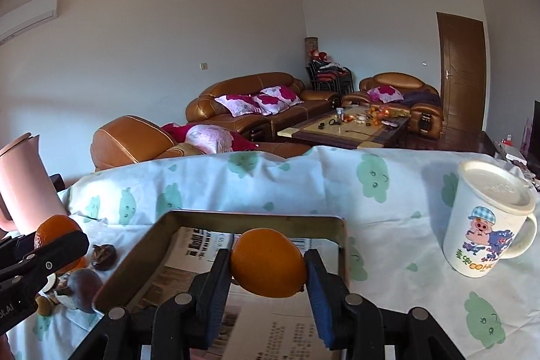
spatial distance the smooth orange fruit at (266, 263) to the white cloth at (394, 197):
22.3 centimeters
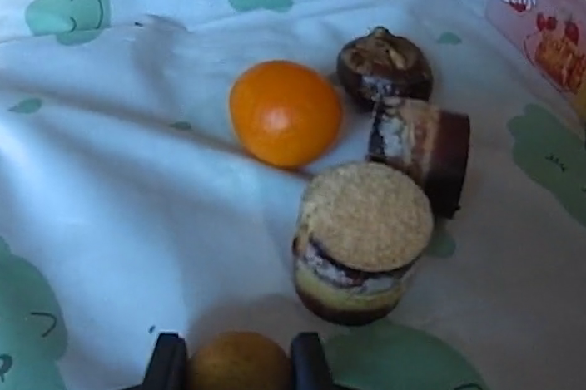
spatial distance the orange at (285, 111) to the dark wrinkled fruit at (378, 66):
5.2 centimeters
